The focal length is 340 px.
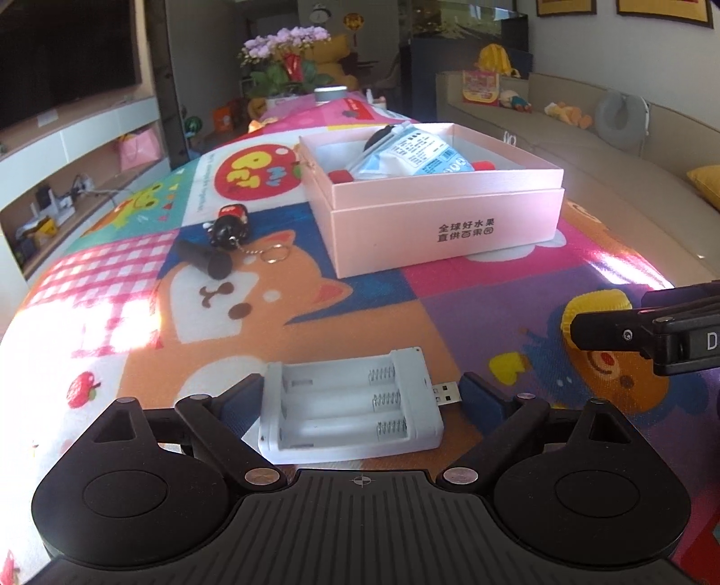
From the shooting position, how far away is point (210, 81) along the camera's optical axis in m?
3.142

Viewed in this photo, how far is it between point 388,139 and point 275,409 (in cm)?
25.9

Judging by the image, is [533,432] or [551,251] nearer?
[533,432]

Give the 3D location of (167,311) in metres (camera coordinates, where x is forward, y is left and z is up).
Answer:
(0.219, 0.142, -0.010)

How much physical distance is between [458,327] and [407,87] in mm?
2557

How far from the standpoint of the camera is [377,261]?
23.2 cm

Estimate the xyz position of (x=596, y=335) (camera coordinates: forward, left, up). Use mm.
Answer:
(132, -113, -18)

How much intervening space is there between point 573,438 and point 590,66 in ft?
7.594

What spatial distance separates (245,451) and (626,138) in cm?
167.6

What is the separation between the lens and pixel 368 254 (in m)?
0.227

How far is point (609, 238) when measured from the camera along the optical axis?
0.270m

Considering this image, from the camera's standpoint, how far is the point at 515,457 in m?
0.068

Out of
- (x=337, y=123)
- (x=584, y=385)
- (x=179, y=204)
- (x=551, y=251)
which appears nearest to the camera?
(x=584, y=385)

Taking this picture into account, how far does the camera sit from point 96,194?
5.001ft

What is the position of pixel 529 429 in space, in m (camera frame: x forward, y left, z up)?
(0.076, -0.045, -0.035)

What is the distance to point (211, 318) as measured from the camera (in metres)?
0.212

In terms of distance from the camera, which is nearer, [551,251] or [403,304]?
[403,304]

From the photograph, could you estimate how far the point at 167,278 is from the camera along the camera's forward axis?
0.253m

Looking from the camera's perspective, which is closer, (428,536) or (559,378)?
(428,536)

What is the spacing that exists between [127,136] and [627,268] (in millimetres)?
2632

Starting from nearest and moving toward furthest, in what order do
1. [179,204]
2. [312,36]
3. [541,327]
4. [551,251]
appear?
[541,327], [551,251], [179,204], [312,36]

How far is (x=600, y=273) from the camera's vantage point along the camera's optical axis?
0.224 meters

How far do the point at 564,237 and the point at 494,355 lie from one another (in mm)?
176
